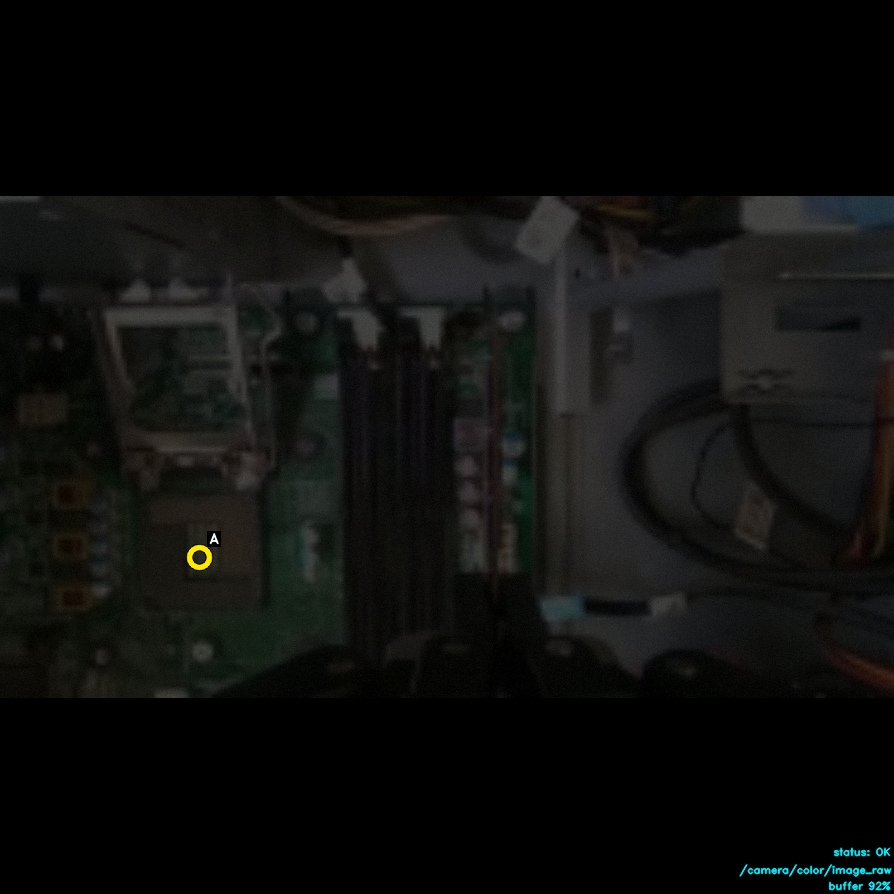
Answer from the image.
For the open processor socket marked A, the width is 1.5 in.
